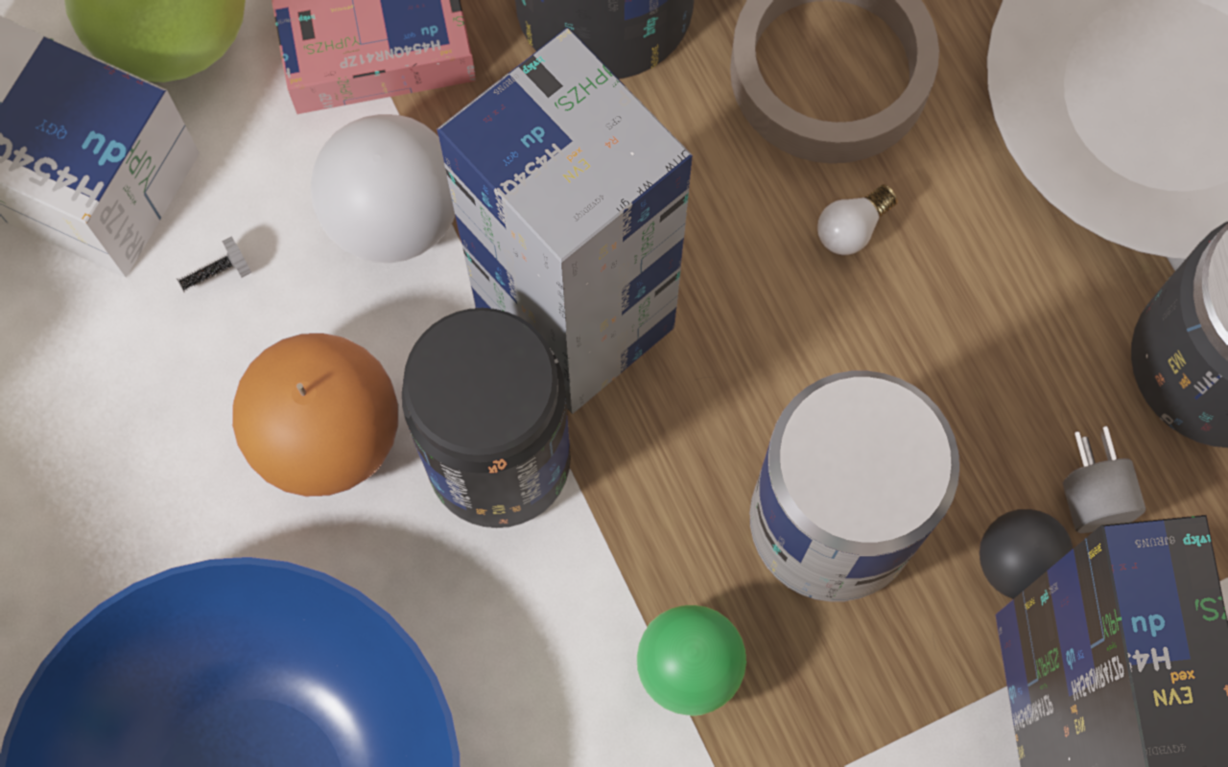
The image puts the bulb @ [854, 220] at a depth of 32.6 inches.
The distance separating pixel [71, 690] and the bulb @ [854, 220] is roughly 15.6 inches.
From the lens, the box @ [571, 210] is about 25.4 inches away.
The charger @ [1101, 488] sits 30.7 inches from the camera.
A straight line from the box @ [571, 210] to the charger @ [1101, 488] would be 11.1 inches long.
